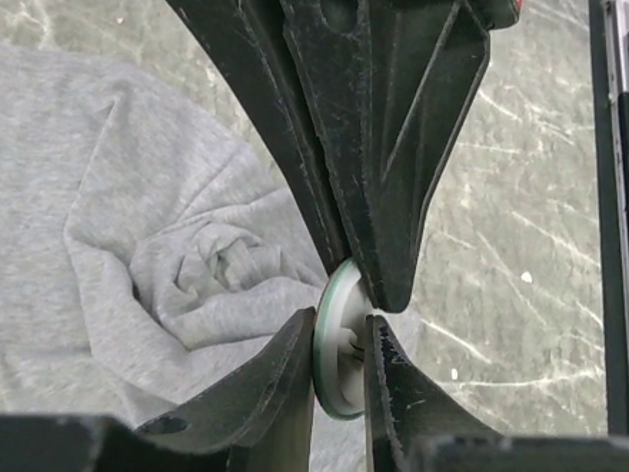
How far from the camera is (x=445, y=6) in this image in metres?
0.131

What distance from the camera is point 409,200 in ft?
0.475

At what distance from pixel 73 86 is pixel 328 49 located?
15.23 inches

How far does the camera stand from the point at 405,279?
145mm

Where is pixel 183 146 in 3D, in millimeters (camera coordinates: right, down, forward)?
(-98, -68, 439)

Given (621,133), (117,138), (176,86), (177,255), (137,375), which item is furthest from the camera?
(621,133)

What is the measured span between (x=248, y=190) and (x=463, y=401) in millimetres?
228

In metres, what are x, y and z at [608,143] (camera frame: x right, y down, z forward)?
(0.281, -0.089, 0.516)

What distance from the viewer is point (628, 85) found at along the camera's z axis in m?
0.535

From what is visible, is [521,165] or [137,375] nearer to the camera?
[137,375]

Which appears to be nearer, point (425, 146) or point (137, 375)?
point (425, 146)

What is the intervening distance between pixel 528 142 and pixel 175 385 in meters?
0.369

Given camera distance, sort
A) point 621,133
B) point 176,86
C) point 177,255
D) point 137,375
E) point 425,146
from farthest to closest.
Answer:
1. point 621,133
2. point 176,86
3. point 177,255
4. point 137,375
5. point 425,146

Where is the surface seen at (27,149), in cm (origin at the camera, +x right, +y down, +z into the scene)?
(-20.4, -6.1, 42.0)

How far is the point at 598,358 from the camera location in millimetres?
440

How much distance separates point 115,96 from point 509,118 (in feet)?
1.097

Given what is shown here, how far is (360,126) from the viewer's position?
0.382 feet

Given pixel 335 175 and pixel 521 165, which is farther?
pixel 521 165

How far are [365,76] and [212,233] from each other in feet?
0.843

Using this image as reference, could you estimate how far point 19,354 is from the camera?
37.4cm

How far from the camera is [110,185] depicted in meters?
0.415

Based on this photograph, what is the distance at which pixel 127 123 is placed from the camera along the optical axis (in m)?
0.432

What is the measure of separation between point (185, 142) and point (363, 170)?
341 millimetres
